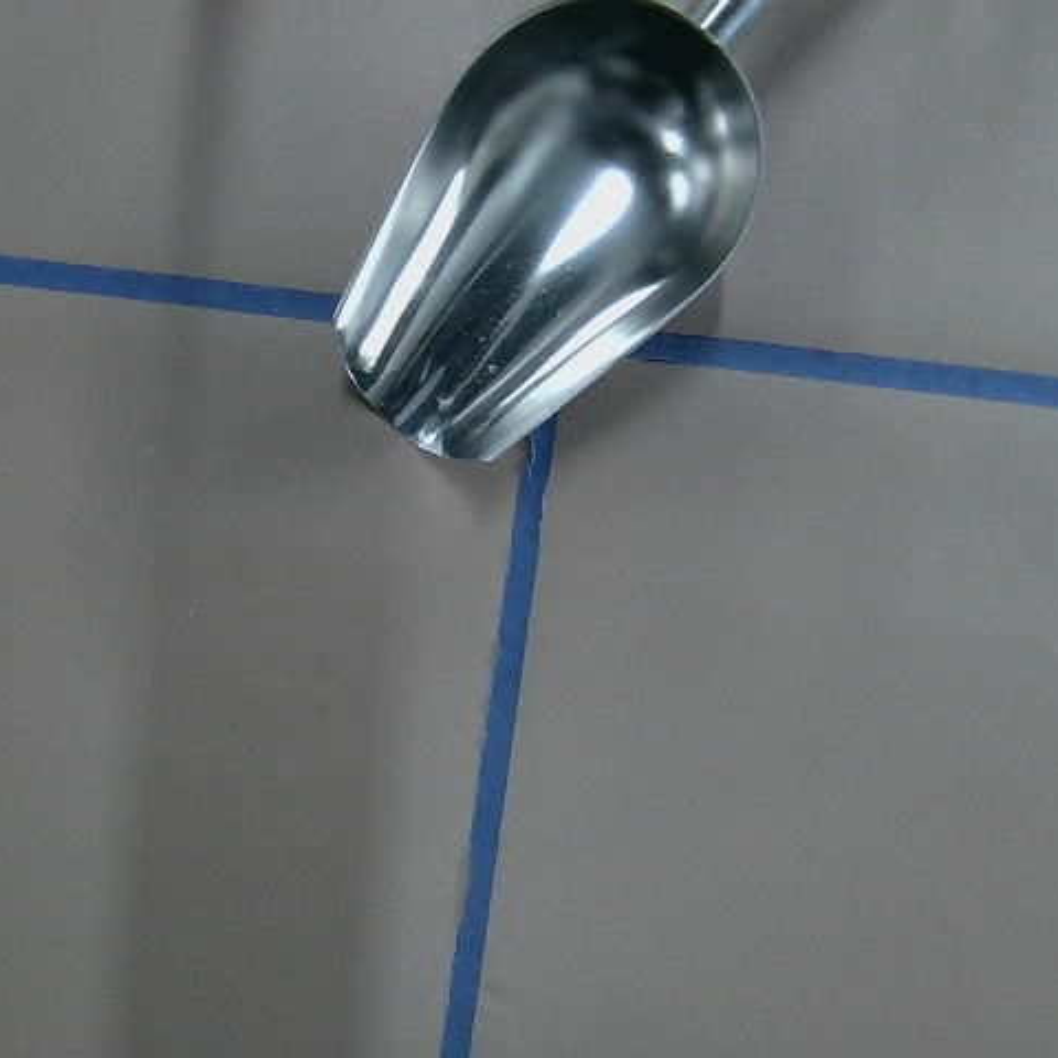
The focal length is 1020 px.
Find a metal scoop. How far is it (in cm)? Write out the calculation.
Location: (578, 192)
Edge pixels: (433, 132), (702, 287)
Span in the image = √((702 - 433)² + (287 - 132)²) = 310 px
Physical span ≈ 9.5 cm
Depth = focal length × physical span / span in the image = 1020 × 9.5 / 310 = 31.3 cm
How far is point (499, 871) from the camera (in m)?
0.35
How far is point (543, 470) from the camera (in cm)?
34.6
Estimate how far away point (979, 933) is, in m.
0.34
